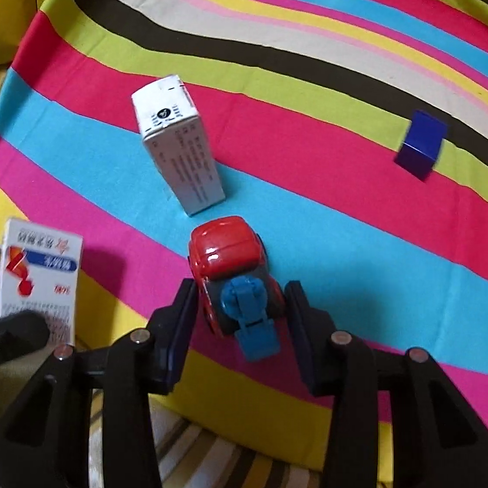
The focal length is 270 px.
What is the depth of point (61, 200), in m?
0.172
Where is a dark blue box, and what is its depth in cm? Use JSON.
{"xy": [417, 154], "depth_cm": 14.4}
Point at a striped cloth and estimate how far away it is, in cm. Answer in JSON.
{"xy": [307, 56], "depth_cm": 22.1}
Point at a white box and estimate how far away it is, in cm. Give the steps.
Pixel: (174, 138)
Endpoints: (152, 157), (205, 132)
Apparent size = √((205 − 152)² + (157 − 132)²) = 59 px
Actual size ≈ 2.3 cm
Distance = focal length × actual size ÷ apparent size = 270 × 2.3 ÷ 59 = 10.5 cm
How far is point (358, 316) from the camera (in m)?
0.127
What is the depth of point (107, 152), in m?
0.186
